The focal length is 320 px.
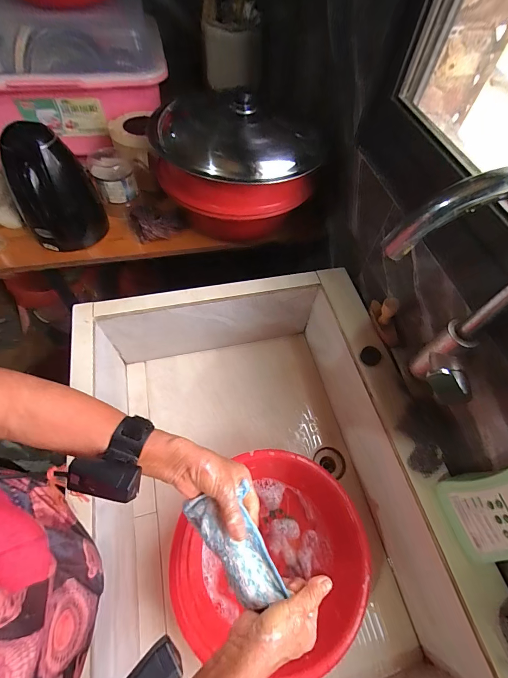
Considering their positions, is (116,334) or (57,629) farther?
(116,334)

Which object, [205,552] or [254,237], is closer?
[205,552]

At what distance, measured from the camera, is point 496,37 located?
1.799 ft

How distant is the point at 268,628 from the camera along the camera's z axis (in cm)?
30.9

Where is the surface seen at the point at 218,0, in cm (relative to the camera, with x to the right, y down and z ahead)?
(-8.3, -82.7, 79.5)

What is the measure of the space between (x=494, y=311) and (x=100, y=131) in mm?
896

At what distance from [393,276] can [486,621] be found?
0.54m

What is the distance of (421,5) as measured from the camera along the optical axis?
43.1 centimetres

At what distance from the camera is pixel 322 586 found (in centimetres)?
34.8

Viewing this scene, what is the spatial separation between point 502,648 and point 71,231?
977mm

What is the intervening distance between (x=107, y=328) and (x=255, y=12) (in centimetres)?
88.5

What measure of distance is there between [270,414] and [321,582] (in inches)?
15.06

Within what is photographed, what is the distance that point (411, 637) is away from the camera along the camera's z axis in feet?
1.69

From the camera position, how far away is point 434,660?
480 millimetres

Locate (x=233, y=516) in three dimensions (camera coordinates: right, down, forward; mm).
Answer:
(-22, 195, 348)

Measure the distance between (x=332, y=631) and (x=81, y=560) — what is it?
1.217 feet

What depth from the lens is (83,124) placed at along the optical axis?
0.76 meters

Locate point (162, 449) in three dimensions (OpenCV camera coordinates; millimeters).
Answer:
(-105, 127, 369)

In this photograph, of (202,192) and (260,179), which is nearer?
(260,179)

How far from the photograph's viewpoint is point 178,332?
697 mm

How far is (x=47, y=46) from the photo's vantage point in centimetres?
65.6

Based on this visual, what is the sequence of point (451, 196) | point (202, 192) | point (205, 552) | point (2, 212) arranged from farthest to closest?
point (2, 212)
point (202, 192)
point (205, 552)
point (451, 196)

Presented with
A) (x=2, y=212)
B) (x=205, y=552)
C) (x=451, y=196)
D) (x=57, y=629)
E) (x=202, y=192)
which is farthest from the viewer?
(x=2, y=212)
